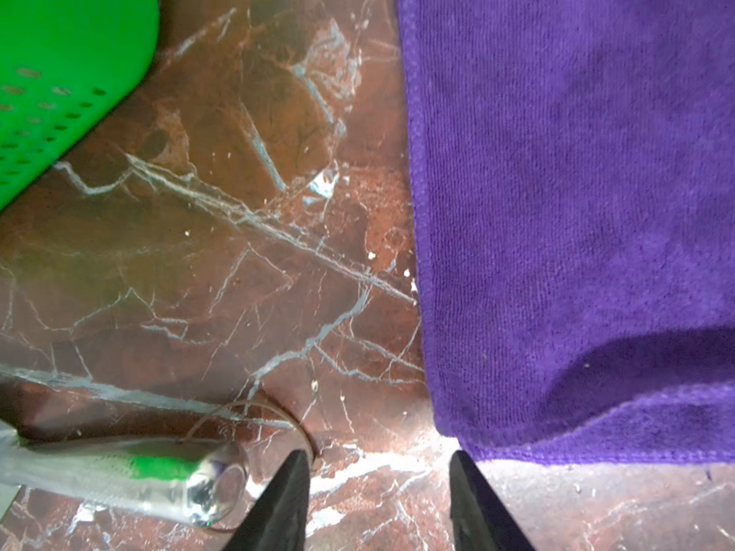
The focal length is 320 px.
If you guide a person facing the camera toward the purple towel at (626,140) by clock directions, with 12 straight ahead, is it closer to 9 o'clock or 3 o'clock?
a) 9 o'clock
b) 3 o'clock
a
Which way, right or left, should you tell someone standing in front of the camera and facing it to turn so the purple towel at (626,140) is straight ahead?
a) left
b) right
a
